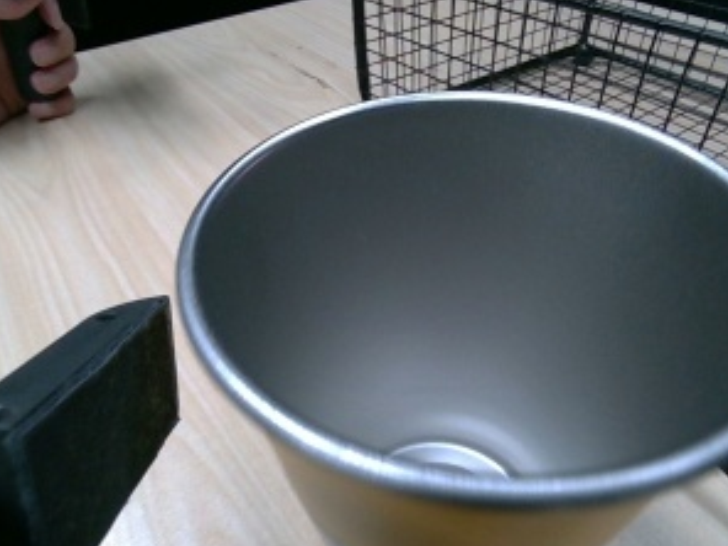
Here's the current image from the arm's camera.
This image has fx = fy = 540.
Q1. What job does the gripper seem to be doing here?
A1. Probably grasping the metal cup.

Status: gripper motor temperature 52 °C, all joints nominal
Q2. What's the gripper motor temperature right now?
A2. The gripper motor temperature is 52 °C.

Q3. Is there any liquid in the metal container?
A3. No, it's empty.

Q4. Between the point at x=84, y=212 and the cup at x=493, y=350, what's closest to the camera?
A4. The cup.

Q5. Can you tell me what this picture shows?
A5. An empty metal cup stands on a light wood-grain surface beside a dark gripper jaw, with a black wire mesh basket behind it and part of a hand in the upper left.

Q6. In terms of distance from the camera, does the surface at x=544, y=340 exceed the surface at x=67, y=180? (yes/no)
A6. No.

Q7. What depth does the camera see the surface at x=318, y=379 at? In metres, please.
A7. 0.109m.

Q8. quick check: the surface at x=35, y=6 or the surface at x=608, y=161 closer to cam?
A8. The surface at x=608, y=161.

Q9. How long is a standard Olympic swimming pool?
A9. An Olympic swimming pool is 50 metres long.

